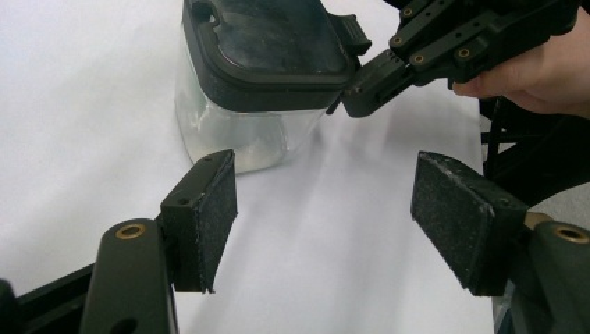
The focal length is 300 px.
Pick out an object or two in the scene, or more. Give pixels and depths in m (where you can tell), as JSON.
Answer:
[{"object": "white sheet", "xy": [84, 105], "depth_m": 0.180}, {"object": "jar", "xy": [244, 132]}]

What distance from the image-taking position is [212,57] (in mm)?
121

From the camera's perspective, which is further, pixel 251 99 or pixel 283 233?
pixel 283 233

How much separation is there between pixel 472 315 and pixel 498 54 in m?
0.17

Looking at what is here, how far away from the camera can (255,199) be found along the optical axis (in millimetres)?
191

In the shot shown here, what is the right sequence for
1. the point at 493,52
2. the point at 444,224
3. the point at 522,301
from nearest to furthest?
the point at 522,301, the point at 444,224, the point at 493,52

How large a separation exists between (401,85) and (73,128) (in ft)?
0.62

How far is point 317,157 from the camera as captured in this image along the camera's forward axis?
225 millimetres

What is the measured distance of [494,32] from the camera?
0.494ft

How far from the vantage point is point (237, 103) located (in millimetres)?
131

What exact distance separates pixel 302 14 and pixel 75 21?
0.540 feet

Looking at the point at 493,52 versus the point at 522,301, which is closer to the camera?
the point at 522,301

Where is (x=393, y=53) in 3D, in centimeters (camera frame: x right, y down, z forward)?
(5.7, -6.6, 17.5)

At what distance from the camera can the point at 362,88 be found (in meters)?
0.17

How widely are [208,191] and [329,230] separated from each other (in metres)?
0.13

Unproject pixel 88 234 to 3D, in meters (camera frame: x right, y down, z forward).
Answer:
(-0.103, 0.034, 0.149)

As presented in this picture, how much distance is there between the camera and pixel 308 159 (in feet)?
0.73

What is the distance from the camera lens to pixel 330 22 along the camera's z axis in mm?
162
